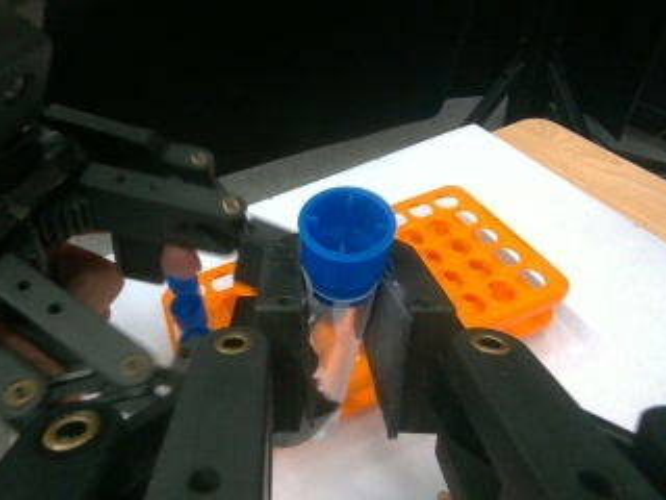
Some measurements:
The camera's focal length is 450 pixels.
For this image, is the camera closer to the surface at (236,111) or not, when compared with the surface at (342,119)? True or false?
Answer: True
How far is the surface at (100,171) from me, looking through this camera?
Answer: 0.138 meters
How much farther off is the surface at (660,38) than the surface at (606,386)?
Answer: 0.900 meters
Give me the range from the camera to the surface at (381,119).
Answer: 1.331 meters
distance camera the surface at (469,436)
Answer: 0.067 meters
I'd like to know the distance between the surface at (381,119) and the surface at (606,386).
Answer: 1.134 meters
